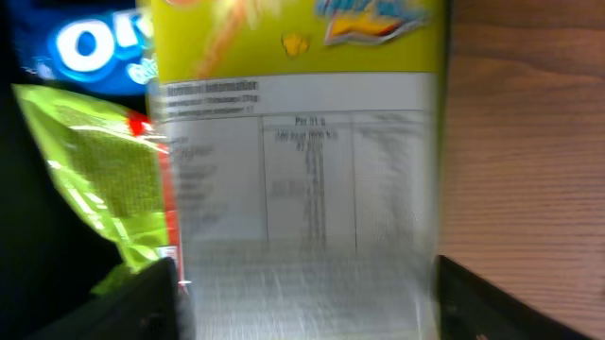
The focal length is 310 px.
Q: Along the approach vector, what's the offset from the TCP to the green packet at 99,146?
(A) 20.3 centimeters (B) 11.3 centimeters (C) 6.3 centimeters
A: (C)
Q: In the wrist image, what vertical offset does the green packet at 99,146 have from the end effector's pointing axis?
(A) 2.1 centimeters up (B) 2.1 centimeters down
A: (A)
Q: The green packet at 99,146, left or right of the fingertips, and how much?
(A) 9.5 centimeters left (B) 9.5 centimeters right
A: (A)
